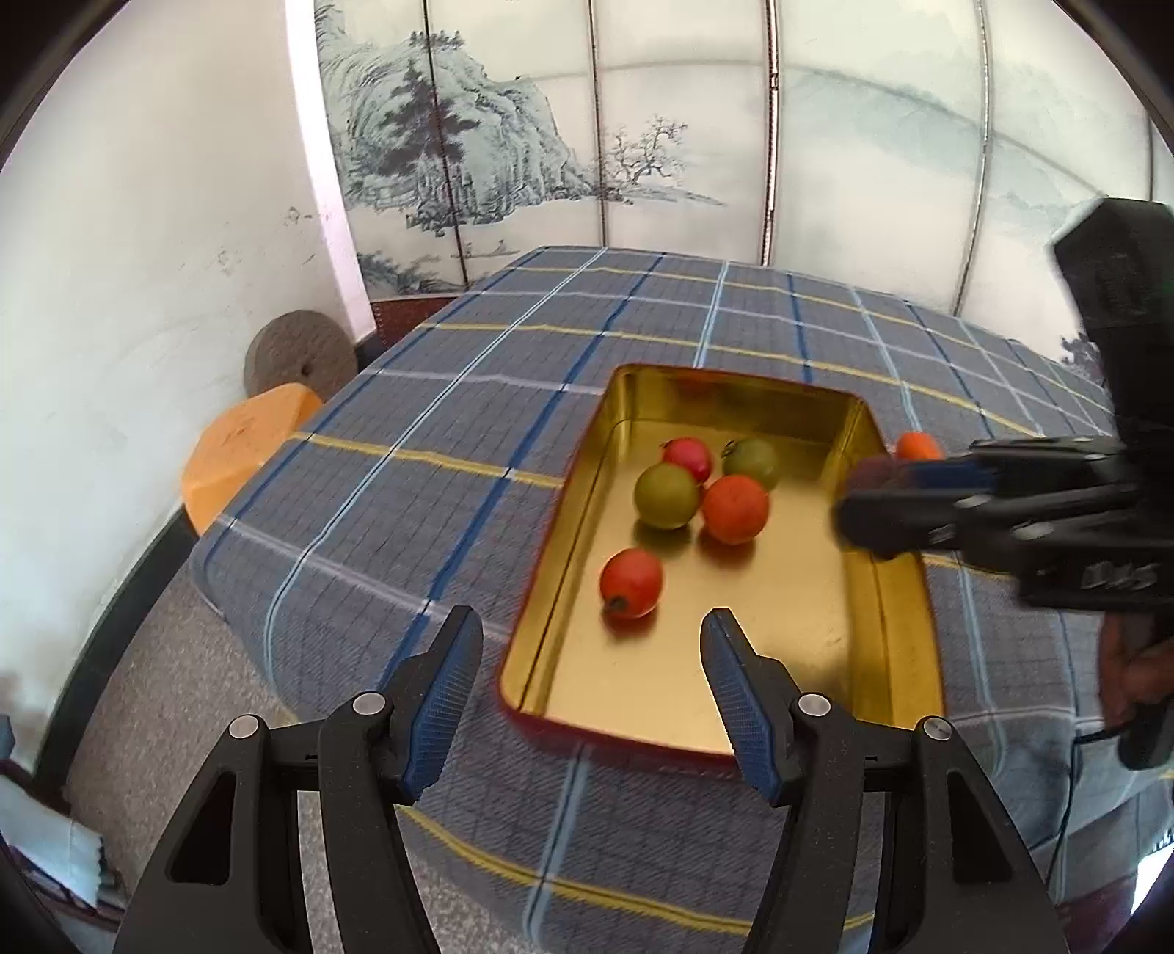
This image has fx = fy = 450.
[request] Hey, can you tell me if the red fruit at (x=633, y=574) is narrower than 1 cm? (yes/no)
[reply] no
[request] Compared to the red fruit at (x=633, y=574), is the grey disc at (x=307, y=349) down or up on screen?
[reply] up
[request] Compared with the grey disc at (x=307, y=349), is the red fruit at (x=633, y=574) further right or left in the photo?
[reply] right
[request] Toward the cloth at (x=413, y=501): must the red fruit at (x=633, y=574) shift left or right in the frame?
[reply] left
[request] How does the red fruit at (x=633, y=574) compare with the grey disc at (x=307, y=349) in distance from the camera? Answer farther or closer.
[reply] closer
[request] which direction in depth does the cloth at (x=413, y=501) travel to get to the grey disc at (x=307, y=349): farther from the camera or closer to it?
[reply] farther
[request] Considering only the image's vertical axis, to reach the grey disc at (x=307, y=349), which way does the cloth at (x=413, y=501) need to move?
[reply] up
